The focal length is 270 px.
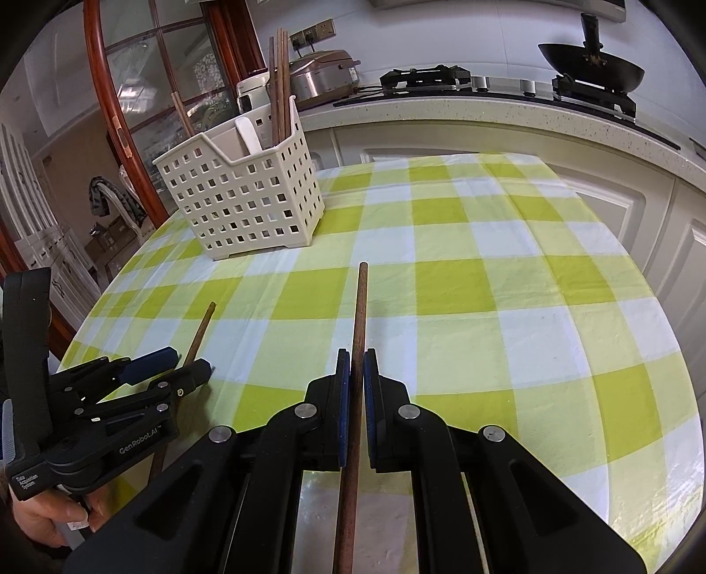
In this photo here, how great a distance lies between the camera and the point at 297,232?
0.861ft

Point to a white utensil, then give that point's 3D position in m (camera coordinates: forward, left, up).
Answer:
[249,132], at (0.240, 0.112, 0.170)

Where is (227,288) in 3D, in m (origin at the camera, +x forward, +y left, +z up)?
(0.256, 0.130, 0.003)

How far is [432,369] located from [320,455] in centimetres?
10.1

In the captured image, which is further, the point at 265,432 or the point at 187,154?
the point at 187,154

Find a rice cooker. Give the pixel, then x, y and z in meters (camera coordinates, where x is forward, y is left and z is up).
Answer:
[324,74], at (0.689, 0.102, 0.720)

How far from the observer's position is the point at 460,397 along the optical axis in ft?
0.44

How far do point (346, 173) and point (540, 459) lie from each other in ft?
1.42

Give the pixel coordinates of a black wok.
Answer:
[591, 66]

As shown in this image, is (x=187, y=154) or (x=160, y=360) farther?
(x=187, y=154)

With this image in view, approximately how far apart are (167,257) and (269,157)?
11.47 inches

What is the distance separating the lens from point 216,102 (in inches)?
41.33

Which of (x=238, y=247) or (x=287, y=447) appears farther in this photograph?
(x=238, y=247)

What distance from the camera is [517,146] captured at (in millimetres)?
357

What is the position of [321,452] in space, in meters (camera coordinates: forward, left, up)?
(0.066, 0.009, -0.044)

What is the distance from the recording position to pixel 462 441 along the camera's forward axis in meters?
0.07

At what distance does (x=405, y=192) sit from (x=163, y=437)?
1.099 ft

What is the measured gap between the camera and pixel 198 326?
0.23 m

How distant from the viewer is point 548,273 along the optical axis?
17.7cm

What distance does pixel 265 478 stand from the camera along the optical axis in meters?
0.05
